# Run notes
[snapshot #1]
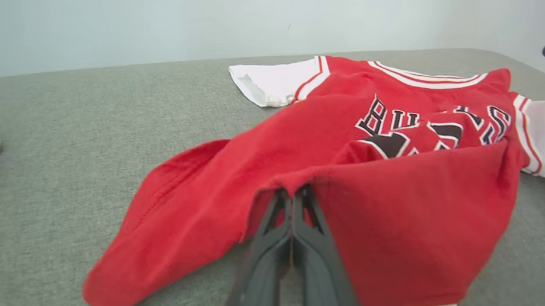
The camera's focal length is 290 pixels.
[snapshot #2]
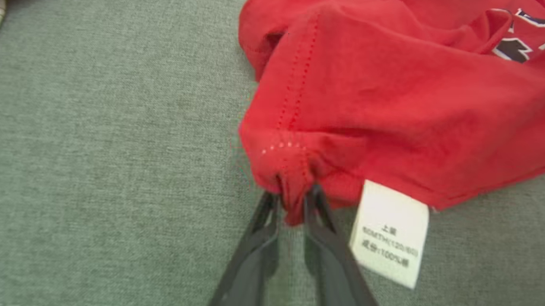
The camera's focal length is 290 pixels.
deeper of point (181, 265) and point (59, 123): Point (59, 123)
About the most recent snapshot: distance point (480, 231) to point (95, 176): 0.180 metres
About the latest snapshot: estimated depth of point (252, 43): 0.147 metres
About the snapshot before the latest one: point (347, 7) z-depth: 0.620 metres
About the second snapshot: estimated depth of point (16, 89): 0.137 metres
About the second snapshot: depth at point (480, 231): 0.132 metres
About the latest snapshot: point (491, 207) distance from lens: 0.138 metres
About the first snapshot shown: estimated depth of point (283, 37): 0.614 metres
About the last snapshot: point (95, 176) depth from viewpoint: 0.121 metres
